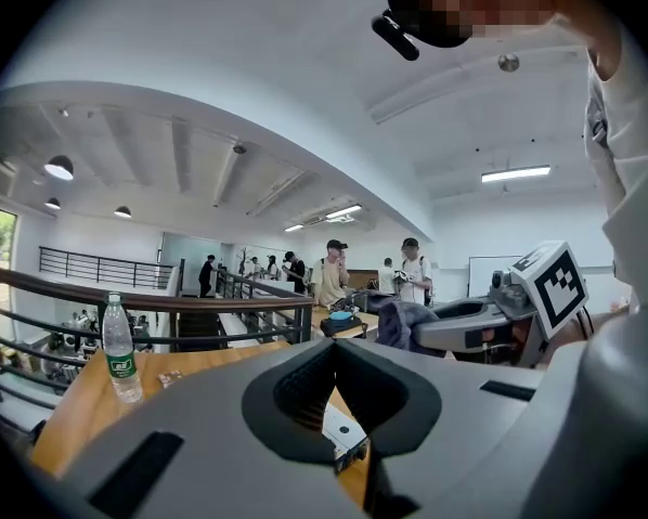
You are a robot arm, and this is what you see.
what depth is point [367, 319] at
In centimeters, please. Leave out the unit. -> 160
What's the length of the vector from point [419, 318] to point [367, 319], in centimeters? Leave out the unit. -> 159
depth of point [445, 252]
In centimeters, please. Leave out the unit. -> 331
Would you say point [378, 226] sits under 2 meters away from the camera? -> no
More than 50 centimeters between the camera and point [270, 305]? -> yes
